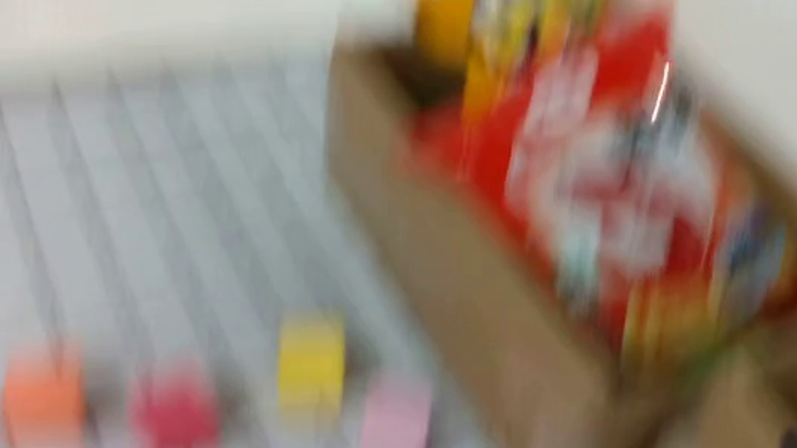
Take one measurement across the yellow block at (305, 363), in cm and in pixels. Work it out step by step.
True size: about 3.7 cm
Opposite edges: (280, 362), (345, 365)
Apparent size = sqrt((345 - 280)^2 + (365 - 362)^2) = 65 px
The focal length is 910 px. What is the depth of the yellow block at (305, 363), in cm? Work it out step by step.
Distance from the camera = focal length * true size / apparent size = 910 * 3.7 / 65 = 51.8 cm
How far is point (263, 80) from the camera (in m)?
0.716
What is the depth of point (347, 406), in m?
0.529
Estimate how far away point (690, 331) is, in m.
0.480
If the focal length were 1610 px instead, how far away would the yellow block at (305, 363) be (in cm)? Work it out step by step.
Distance from the camera = focal length * true size / apparent size = 1610 * 3.7 / 65 = 91.6 cm
